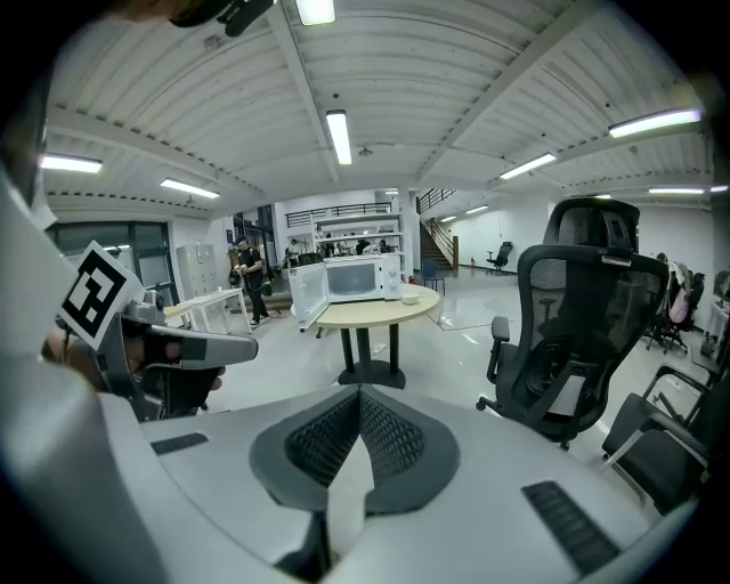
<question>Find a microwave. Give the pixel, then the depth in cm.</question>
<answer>(347,276), 105.2 cm</answer>
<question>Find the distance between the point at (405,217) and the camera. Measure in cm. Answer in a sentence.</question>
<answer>In camera coordinates, the point at (405,217) has a depth of 387.8 cm.</answer>
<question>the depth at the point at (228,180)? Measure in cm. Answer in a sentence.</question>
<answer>Along the camera's viewing axis, the point at (228,180) is 240.2 cm out.</answer>
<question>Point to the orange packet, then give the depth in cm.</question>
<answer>I can't see the orange packet here.</answer>
